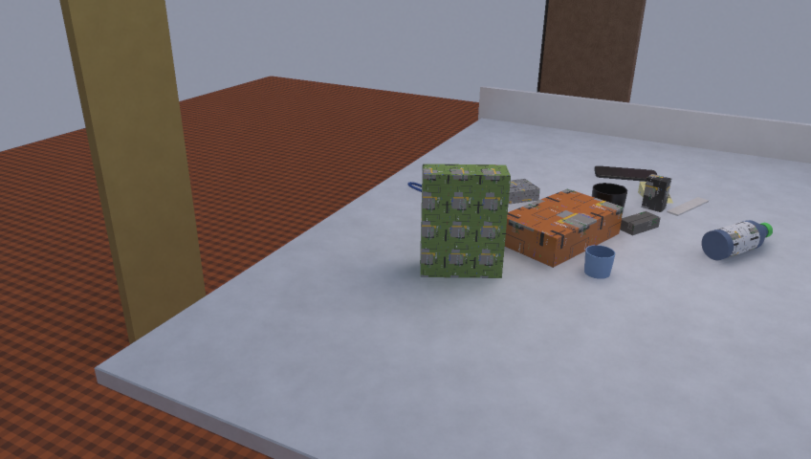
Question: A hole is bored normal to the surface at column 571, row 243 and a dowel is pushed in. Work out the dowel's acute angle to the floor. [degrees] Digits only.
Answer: 0

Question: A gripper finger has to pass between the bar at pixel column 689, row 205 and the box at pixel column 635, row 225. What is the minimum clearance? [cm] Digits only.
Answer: 8.3

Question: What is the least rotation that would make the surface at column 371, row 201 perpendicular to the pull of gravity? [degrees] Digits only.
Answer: 0

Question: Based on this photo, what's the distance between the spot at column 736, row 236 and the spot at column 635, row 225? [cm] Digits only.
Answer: 18.7

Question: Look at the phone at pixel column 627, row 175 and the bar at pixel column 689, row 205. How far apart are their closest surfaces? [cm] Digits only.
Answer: 12.0

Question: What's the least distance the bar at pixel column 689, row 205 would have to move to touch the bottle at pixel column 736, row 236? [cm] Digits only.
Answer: 14.5

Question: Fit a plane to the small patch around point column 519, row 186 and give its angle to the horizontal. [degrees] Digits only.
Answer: 2

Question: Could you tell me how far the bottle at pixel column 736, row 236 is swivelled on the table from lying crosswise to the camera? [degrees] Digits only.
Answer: 29

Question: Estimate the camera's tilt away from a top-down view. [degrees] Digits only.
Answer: 65

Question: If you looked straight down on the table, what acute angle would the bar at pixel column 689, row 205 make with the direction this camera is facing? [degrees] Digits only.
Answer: 51

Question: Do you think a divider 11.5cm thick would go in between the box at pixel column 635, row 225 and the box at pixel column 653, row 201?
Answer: No.

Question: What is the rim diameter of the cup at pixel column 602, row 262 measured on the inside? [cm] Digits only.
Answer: 4.9

